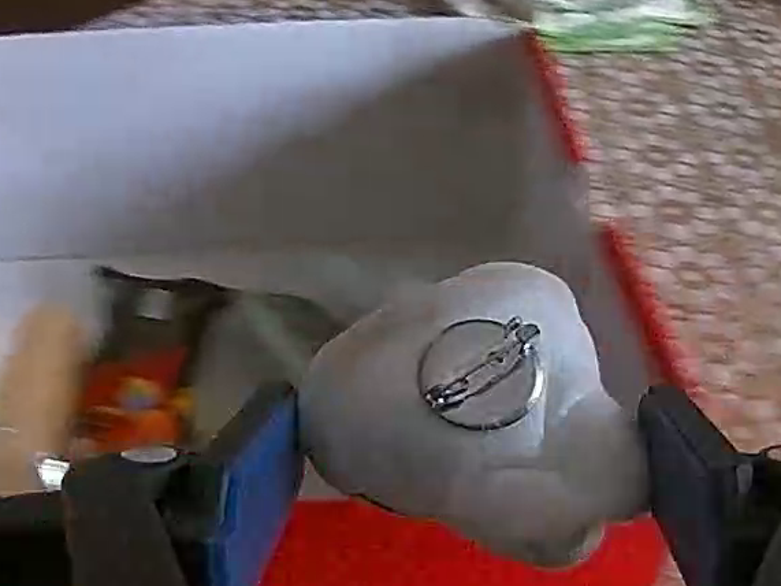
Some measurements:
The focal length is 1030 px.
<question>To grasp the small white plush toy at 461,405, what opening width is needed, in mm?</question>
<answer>about 41 mm</answer>
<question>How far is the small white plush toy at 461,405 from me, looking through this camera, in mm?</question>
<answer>about 141 mm</answer>
